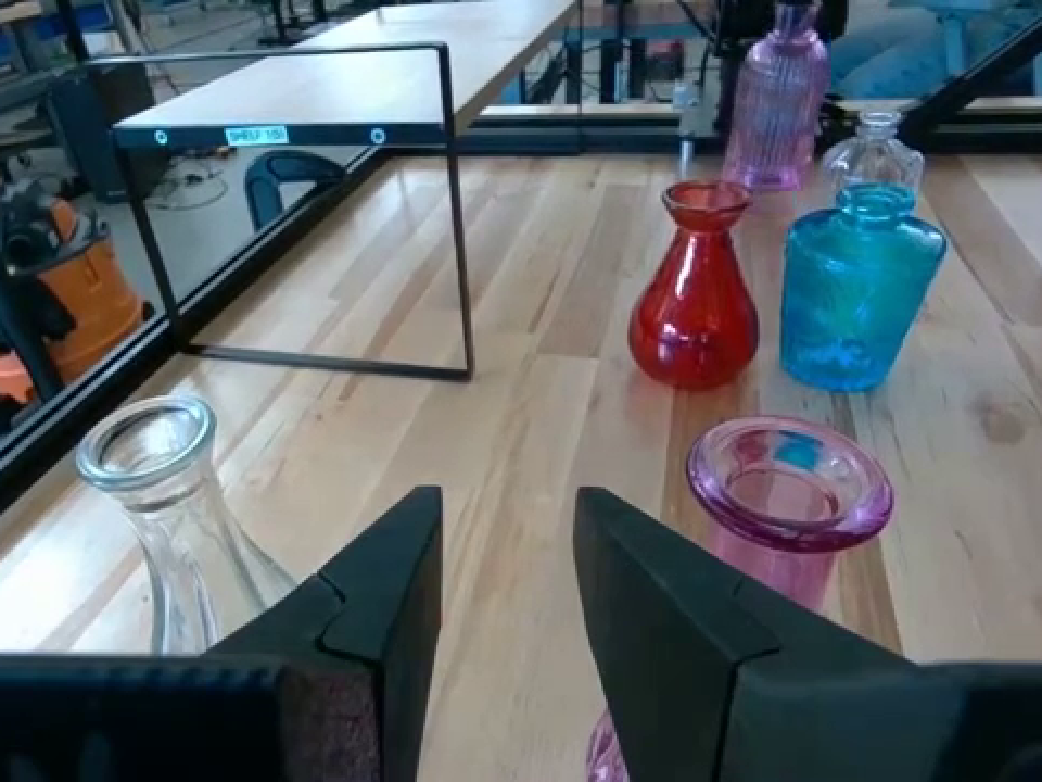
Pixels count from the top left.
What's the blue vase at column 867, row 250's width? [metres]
That'd be about 0.067 metres.
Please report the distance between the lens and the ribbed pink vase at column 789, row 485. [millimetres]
129 millimetres.
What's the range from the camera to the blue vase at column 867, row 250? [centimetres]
Depth: 33.1 centimetres.
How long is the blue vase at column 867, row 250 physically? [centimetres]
10.6 centimetres or so.
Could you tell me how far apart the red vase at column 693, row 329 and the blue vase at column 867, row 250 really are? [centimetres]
approx 8.6 centimetres
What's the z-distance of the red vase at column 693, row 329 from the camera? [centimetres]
36.6 centimetres from the camera.
